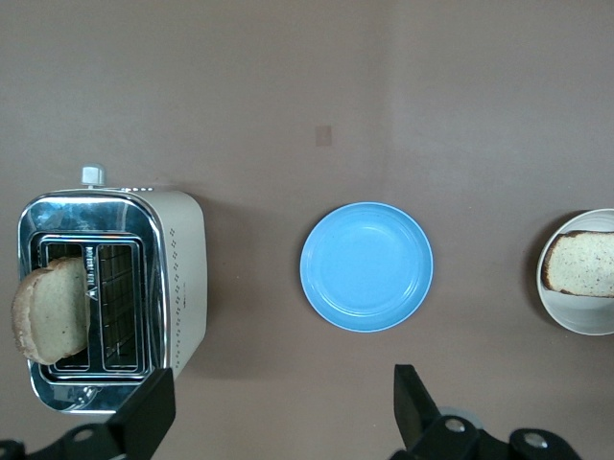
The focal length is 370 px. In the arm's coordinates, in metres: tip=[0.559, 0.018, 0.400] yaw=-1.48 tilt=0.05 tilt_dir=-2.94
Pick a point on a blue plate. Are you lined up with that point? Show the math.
Blue plate: at (367, 254)
Spot straight below the gripper: (302, 237)
Gap right in the picture ≈ 0.100 m
Gap up in the picture ≈ -0.027 m
Picture right, in the arm's axes = (cos(yaw), sin(yaw)) = (cos(-1.48), sin(-1.48)) = (0.091, -0.996)
Picture up, in the arm's axes = (-sin(yaw), cos(yaw)) = (0.996, 0.091)
Move = gap right * picture right + gap up * picture up = 0.100 * (0.091, -0.996) + (-0.027) * (0.996, 0.091) = (-0.018, -0.102) m
Target = tip + move = (0.559, 0.018) + (-0.018, -0.102) = (0.541, -0.084) m
Length of the move = sqrt((-0.018)^2 + (-0.102)^2) = 0.104 m
Lined up (within 0.02 m)? 0.104 >= 0.02, so no
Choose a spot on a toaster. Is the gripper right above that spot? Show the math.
Toaster: at (137, 237)
Spot straight below the gripper: (302, 237)
Gap right in the picture ≈ -0.166 m
Gap up in the picture ≈ 0.031 m
Picture right, in the arm's axes = (cos(yaw), sin(yaw)) = (cos(-1.48), sin(-1.48)) = (0.091, -0.996)
Picture up, in the arm's axes = (-sin(yaw), cos(yaw)) = (0.996, 0.091)
Move = gap right * picture right + gap up * picture up = -0.166 * (0.091, -0.996) + 0.031 * (0.996, 0.091) = (0.016, 0.168) m
Target = tip + move = (0.559, 0.018) + (0.016, 0.168) = (0.575, 0.186) m
Length of the move = sqrt(0.016^2 + 0.168^2) = 0.169 m
Lined up (within 0.02 m)? 0.169 >= 0.02, so no
